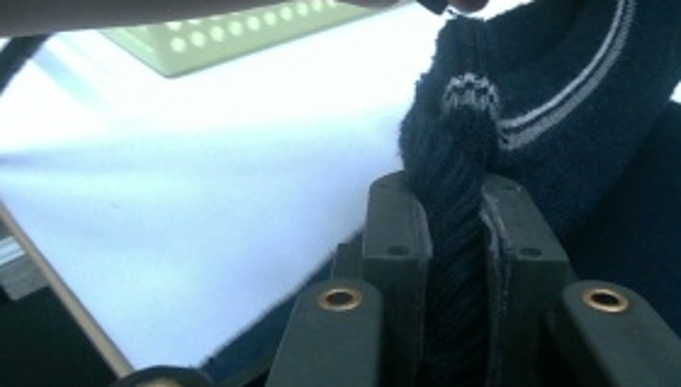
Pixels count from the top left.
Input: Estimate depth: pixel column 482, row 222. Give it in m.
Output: 0.093 meters
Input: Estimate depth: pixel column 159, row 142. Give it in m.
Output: 0.319 meters
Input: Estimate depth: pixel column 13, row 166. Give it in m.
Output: 0.305 meters
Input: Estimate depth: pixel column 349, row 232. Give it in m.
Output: 0.249 meters
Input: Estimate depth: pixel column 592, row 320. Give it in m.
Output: 0.065 meters
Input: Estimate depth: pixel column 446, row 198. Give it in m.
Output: 0.102 meters
